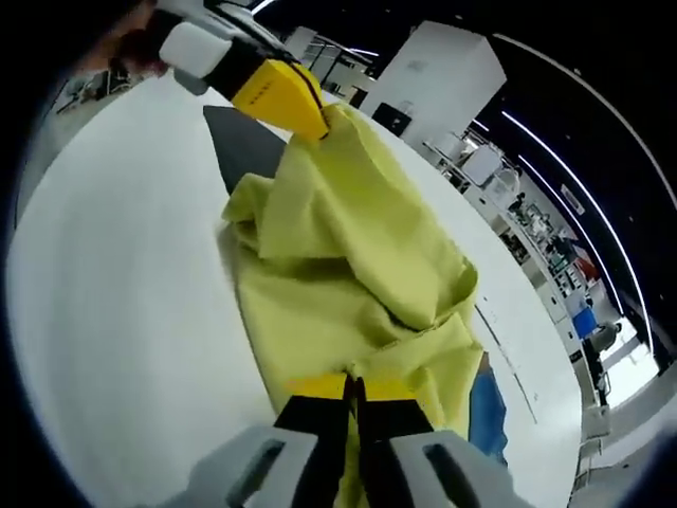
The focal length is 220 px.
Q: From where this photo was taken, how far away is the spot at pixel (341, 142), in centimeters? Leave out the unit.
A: 9.7
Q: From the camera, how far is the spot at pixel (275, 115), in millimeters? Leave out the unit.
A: 75
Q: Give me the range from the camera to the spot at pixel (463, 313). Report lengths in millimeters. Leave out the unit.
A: 159
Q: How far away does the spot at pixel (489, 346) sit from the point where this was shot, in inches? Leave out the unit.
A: 9.0
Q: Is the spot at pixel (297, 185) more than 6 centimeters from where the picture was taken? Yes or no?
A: yes
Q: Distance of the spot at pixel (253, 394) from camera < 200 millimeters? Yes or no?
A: yes
